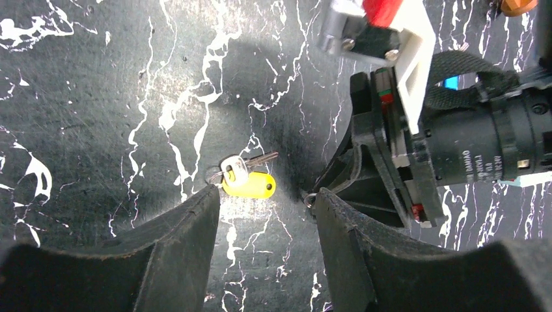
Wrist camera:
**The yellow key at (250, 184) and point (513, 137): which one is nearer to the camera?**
point (513, 137)

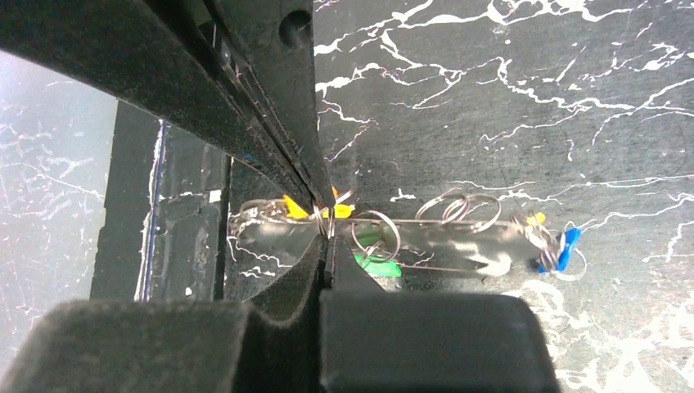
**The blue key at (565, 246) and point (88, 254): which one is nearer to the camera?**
blue key at (565, 246)

